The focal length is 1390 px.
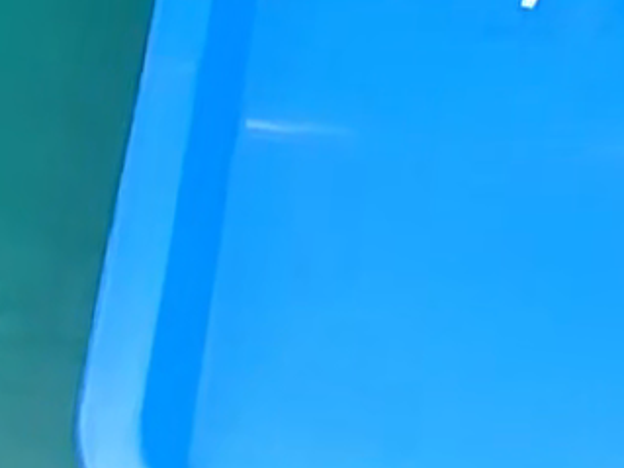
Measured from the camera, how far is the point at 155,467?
299 mm

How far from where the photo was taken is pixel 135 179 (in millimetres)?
323

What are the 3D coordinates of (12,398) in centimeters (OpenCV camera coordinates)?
(-7.2, 4.0, 33.7)

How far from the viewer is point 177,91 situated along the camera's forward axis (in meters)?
0.334

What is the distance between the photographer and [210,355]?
0.337 metres

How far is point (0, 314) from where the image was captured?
1.141 ft

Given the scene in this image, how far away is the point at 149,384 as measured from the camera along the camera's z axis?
1.004ft

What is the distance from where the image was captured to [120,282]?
12.25 inches

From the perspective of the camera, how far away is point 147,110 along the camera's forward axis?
33.1cm

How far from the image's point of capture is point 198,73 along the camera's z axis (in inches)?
13.34
